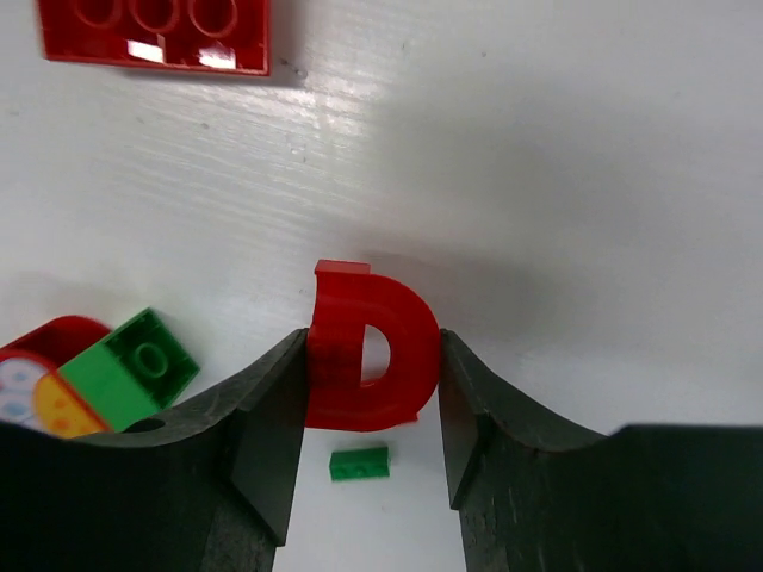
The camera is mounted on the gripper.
Which of the tiny green brick @ (359, 462) and the flat red brick @ (156, 29) is at the front, depth-wise? Answer in a sentence.
=> Looking at the tiny green brick @ (359, 462) and the flat red brick @ (156, 29), the camera sits closer to the flat red brick.
will need to grip the tiny green brick @ (359, 462), how wide is it
(in metres) Answer in a sentence.
=> Side to side, the width of the tiny green brick @ (359, 462) is about 0.012 m.
Give me the longest visible dimension of the tiny green brick @ (359, 462). (in metres) Answer in a sentence.
=> A ruler laid along the tiny green brick @ (359, 462) would read about 0.024 m.
What's the camera depth reading for the red D-shaped lego in metres? Answer in a sentence.
=> The red D-shaped lego appears at a camera distance of 0.140 m.
